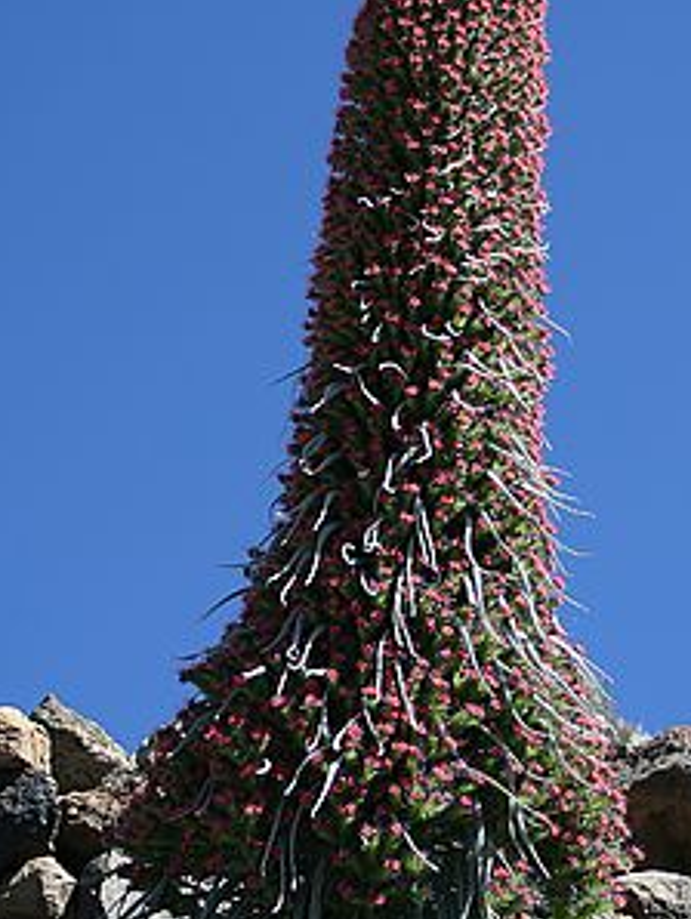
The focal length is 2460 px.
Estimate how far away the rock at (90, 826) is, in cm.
801.6
